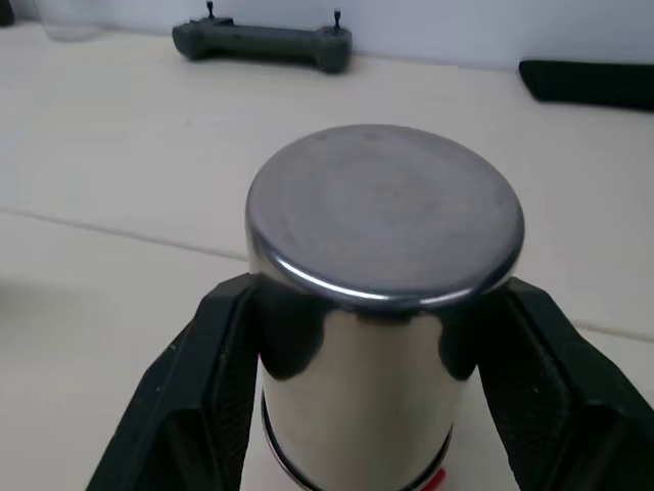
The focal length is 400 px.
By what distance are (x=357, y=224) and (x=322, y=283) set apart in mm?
15

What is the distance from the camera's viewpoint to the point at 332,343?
0.066 meters

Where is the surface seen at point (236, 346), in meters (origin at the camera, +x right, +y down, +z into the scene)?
(-0.015, 0.018, 0.070)

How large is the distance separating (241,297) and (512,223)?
0.168ft

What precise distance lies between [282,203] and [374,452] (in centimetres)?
5.6

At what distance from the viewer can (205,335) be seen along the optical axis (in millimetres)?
67

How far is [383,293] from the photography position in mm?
61

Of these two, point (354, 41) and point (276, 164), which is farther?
point (354, 41)

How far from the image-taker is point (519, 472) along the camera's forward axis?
0.233 feet

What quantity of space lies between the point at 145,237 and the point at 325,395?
21.7cm

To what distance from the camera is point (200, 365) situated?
6.1 centimetres

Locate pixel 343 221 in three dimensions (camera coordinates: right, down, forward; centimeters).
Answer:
(0.4, -0.4, 7.2)

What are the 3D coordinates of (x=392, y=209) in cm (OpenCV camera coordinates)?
(1.3, -0.7, 7.4)

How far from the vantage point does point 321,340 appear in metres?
0.067

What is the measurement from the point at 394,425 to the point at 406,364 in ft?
0.064

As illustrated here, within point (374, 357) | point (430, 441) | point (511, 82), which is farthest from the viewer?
point (511, 82)

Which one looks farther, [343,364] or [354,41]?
[354,41]

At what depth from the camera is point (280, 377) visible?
0.081 m

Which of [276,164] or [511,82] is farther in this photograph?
[511,82]

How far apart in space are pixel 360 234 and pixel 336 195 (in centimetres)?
1.1

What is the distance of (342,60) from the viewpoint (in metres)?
0.506

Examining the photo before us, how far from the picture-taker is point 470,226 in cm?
7.1

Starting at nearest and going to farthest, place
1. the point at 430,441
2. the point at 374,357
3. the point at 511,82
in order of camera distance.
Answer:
the point at 374,357
the point at 430,441
the point at 511,82
